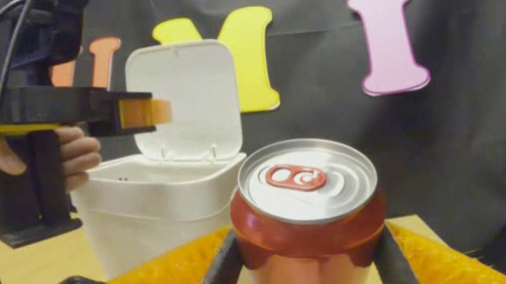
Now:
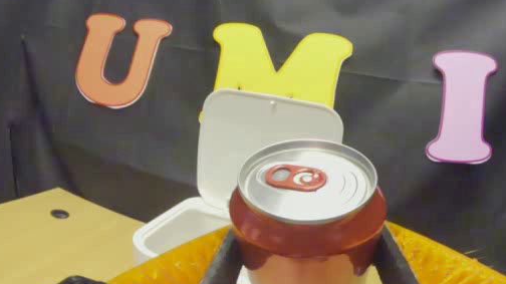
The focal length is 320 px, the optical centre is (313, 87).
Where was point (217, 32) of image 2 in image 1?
[155, 32]
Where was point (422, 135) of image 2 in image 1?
[356, 75]
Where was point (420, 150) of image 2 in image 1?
[357, 88]
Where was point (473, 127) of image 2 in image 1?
[403, 55]
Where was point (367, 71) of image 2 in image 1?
[290, 30]
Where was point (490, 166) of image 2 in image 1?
[437, 91]
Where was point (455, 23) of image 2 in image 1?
out of view
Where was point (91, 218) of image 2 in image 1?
hidden
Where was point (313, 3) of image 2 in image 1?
out of view
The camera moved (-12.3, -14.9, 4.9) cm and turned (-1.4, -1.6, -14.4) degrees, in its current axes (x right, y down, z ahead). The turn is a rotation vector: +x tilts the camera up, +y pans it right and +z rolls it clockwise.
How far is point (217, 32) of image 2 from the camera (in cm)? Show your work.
Match in image 1: (155, 32)
Lens distortion: too large to triangulate
Depth: about 80.9 cm
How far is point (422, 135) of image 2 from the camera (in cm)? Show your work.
Match in image 1: (356, 75)
Lens distortion: too large to triangulate
Depth: about 72.3 cm
